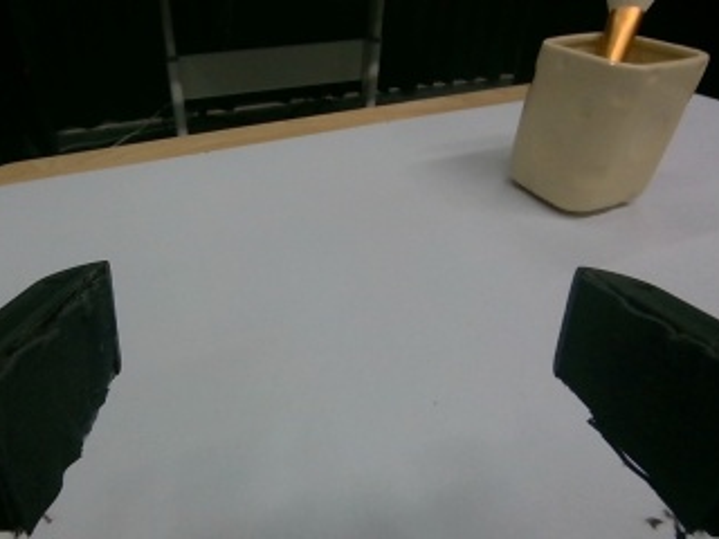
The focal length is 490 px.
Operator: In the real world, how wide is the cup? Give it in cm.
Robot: 10.1 centimeters
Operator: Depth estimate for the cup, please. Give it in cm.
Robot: 32.1 centimeters
